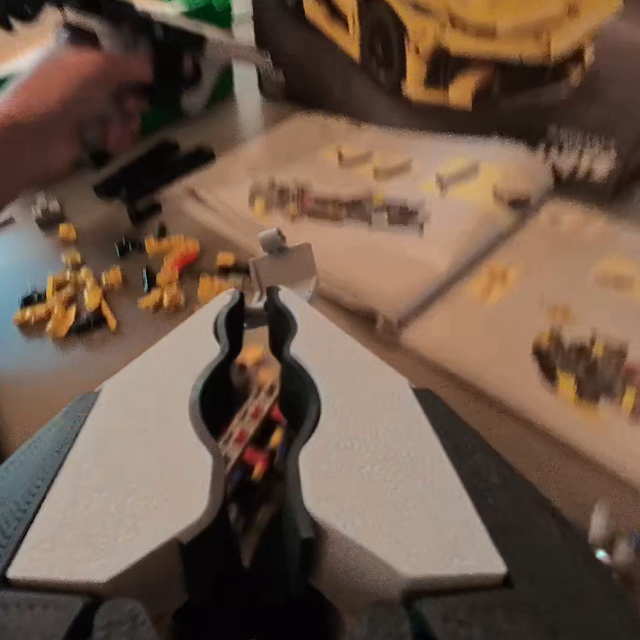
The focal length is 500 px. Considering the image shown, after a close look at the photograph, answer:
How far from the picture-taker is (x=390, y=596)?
0.063 m

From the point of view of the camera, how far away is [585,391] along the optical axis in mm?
294

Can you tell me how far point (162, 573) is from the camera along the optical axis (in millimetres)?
64

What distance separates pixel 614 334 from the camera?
32.3 centimetres

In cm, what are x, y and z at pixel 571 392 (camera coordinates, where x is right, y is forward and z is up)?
(13.6, 29.4, -4.2)

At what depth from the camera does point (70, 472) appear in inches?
2.88

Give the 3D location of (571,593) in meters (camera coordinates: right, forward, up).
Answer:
(0.030, 0.064, -0.034)

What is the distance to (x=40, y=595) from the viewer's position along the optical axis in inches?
2.23

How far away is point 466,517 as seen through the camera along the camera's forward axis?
0.239 ft

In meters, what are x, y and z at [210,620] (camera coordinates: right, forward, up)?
(-0.050, 0.211, -0.134)

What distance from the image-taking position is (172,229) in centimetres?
42.0

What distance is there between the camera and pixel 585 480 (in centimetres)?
26.1
